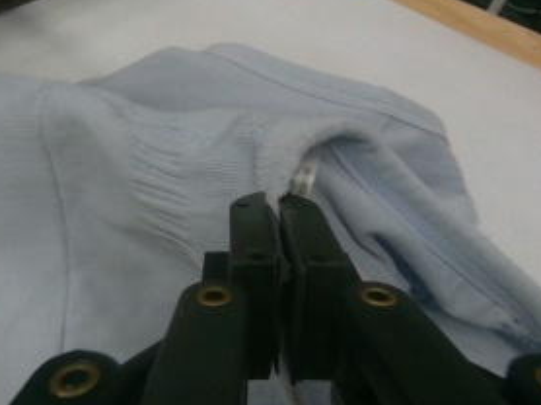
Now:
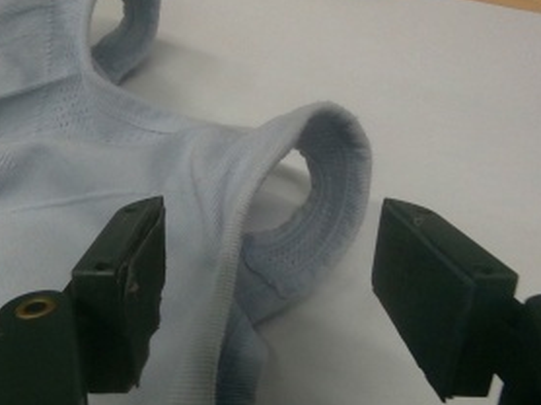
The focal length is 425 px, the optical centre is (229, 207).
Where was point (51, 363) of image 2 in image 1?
on the gripper
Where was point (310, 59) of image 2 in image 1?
[540, 206]
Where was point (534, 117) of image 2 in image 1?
out of view
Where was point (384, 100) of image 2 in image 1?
out of view
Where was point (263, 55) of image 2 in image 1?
[485, 186]
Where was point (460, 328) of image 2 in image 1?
on the gripper
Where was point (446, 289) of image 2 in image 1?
on the gripper
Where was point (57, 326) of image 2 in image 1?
on the gripper
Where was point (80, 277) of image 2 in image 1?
on the gripper
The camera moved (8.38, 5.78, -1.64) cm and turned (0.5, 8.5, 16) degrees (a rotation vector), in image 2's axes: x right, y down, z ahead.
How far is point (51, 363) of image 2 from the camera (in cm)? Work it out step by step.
Same point in image 1: it moves with the camera, so can't triangulate
Estimated depth ≈ 5.5 cm
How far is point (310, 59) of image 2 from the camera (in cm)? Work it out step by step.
Same point in image 1: (540, 206)
Lens distortion: small
Without the rotation = (540, 206) rotated by (-0.5, -8.5, -16) degrees = (442, 140)
Disparity in x = 442 − 310 = 132 px
Pixels from centre = 442 − 229 = 213 px
Depth = (focal length × move right − pixels from centre × move ahead) ÷ disparity = (425 × 8.38 − 213 × (-1.64)) ÷ 132 = (3561.5 − (-349.32)) ÷ 132 = 3910.82 ÷ 132 = 29.6 cm
